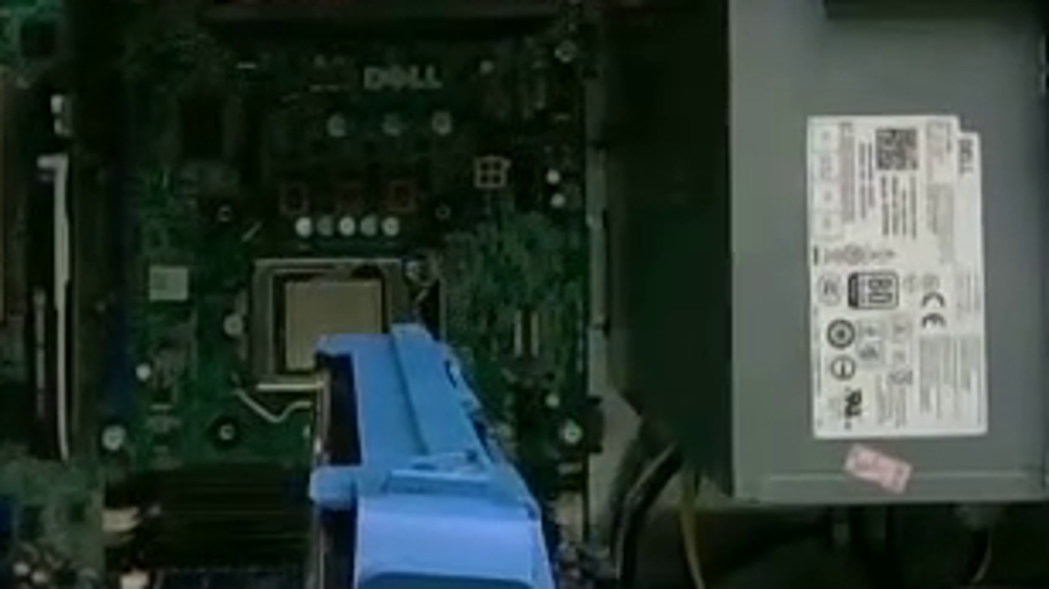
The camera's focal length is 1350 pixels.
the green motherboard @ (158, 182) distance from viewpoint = 0.464 m
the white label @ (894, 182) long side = 0.077 m
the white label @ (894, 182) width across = 0.042 m
